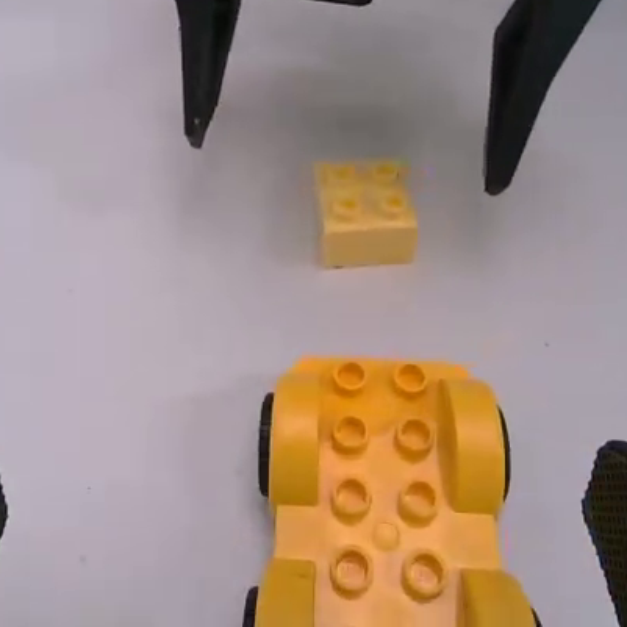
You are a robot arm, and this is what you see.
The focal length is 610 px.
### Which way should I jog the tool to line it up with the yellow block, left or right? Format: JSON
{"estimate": "right"}

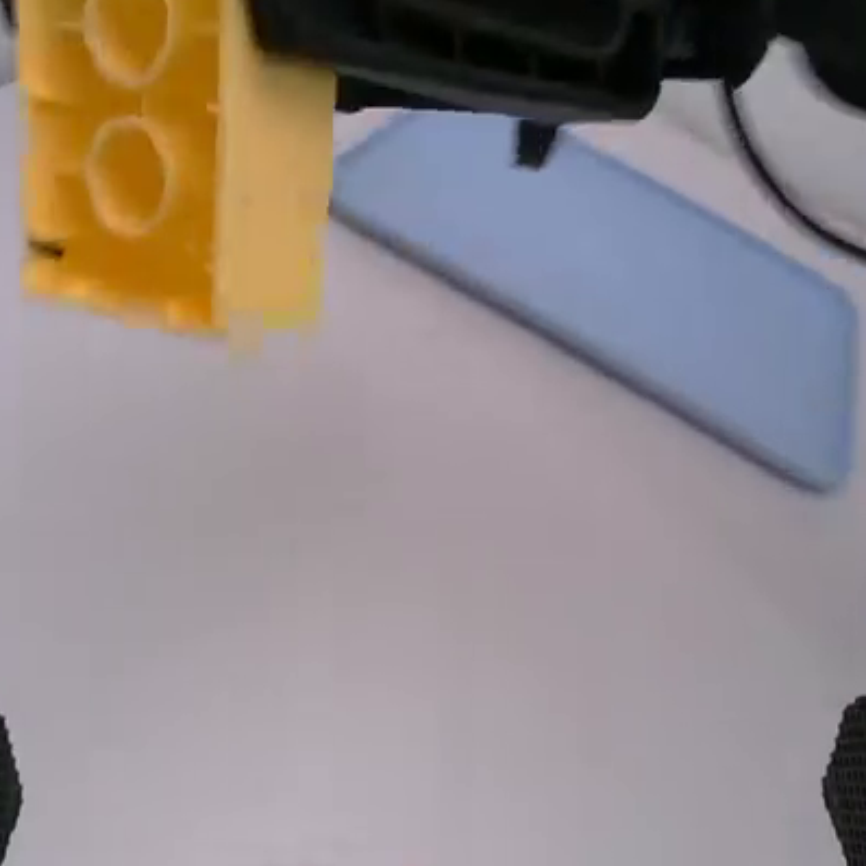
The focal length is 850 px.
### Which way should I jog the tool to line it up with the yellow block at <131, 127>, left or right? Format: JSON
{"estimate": "left"}

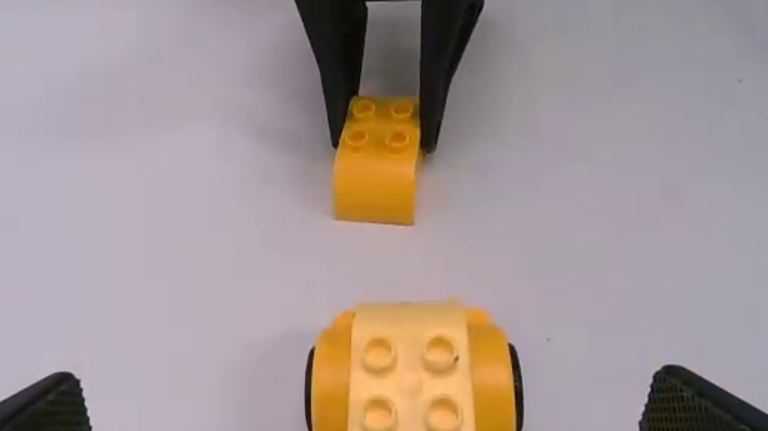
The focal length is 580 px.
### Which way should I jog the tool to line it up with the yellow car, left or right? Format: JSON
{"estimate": "right"}

